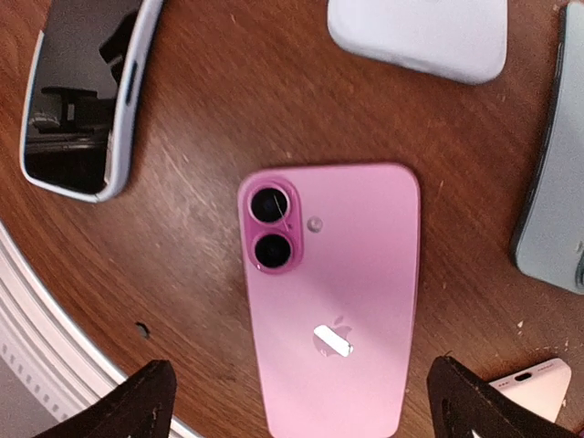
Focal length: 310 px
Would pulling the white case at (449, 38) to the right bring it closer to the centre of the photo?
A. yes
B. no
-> B
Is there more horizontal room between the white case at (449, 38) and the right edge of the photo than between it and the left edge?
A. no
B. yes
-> A
